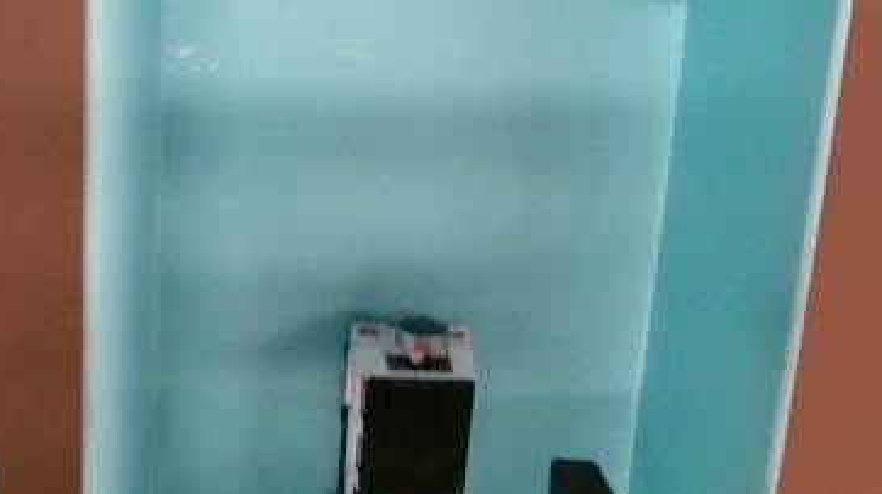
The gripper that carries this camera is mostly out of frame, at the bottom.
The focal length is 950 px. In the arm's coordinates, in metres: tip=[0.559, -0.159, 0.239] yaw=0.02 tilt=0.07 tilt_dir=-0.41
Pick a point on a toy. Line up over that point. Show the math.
Toy: pixel (405, 458)
Going straight down, the gripper lands at: (276, 200)
Offset right in the picture ≈ 0.048 m
Offset up in the picture ≈ -0.095 m
Picture right, in the arm's axes = (cos(yaw), sin(yaw)) = (cos(0.02), sin(0.02)) = (1.000, 0.020)
Picture up, in the arm's axes = (-sin(yaw), cos(yaw)) = (-0.020, 1.000)
Move = offset right × picture right + offset up × picture up = 0.048 × (1.000, 0.020) + (-0.095) × (-0.020, 1.000) = (0.050, -0.094) m
New position = tip + move = (0.559, -0.159) + (0.050, -0.094) = (0.609, -0.253) m
Distance to move = √(0.050² + (-0.094)²) = 0.106 m
Already lined up (within 0.02 m)? 0.106 ≥ 0.02, so no
